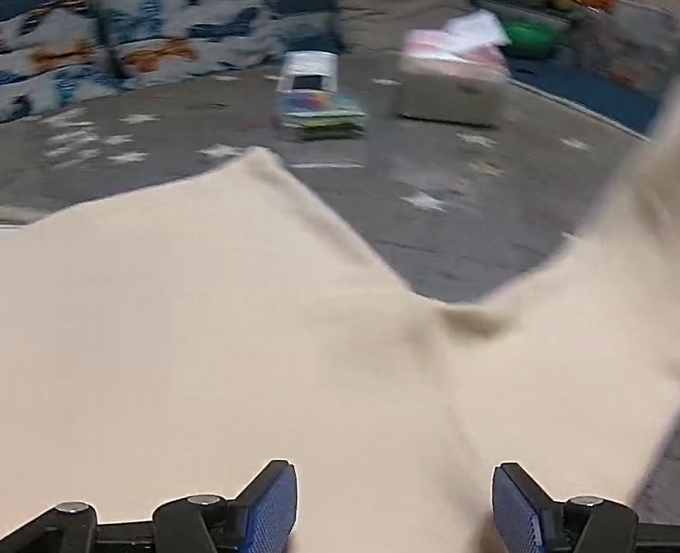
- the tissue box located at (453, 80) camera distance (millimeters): 468
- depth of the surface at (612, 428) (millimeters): 202
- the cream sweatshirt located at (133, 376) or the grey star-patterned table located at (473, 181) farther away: grey star-patterned table
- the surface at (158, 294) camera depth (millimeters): 269
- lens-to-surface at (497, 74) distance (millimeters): 463
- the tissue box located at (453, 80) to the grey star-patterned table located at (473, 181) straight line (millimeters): 124
